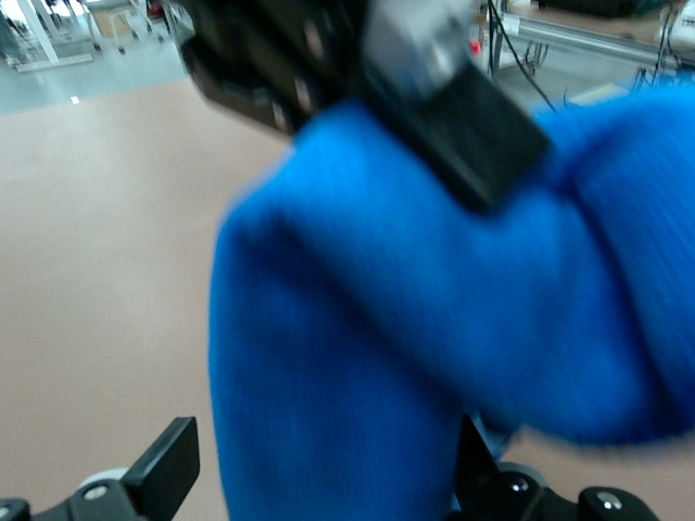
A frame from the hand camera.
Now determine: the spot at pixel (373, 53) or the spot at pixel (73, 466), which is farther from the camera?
The spot at pixel (73, 466) sits farther back.

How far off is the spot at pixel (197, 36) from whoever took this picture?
Looks like 0.165 m.

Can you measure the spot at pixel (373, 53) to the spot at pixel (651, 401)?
They're about 0.103 m apart.

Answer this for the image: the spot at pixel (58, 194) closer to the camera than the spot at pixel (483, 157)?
No

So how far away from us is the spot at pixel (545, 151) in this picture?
0.098 m, roughly.

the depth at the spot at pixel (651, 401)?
0.089 m or so.

